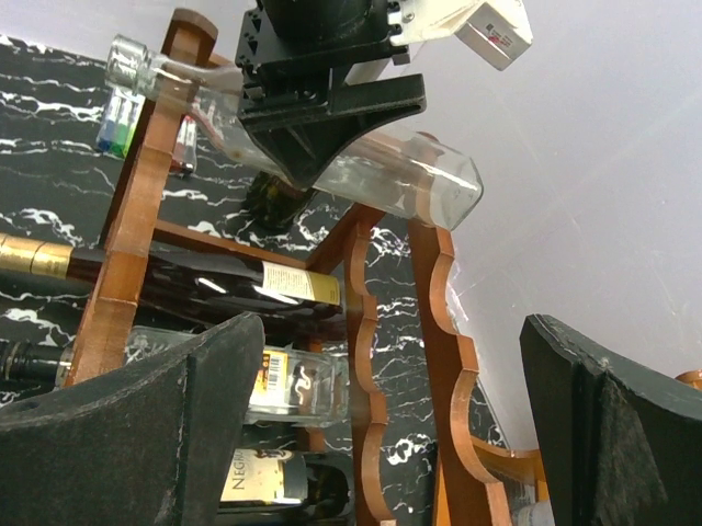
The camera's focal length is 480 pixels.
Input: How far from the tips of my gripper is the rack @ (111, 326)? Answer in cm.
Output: 13.3cm.
